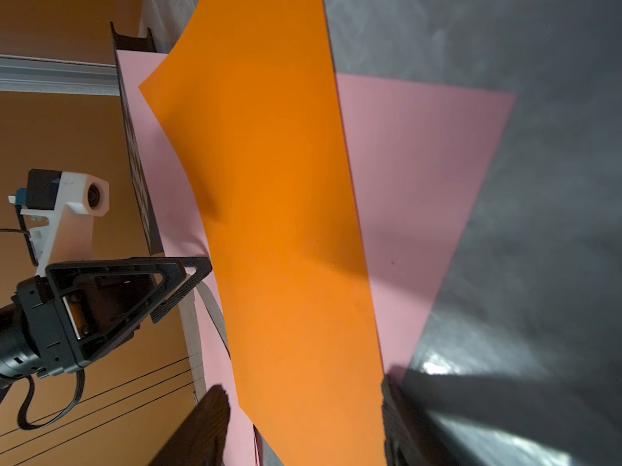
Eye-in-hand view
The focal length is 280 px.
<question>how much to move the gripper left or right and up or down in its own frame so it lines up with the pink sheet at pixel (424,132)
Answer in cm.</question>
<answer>It's 3.0 cm right and 7.9 cm up.</answer>
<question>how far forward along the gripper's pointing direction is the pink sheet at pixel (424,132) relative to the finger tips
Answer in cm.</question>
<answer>The pink sheet at pixel (424,132): 1.2 cm.</answer>
